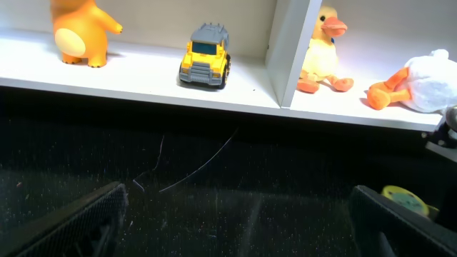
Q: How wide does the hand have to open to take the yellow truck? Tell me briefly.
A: 6.0 centimeters
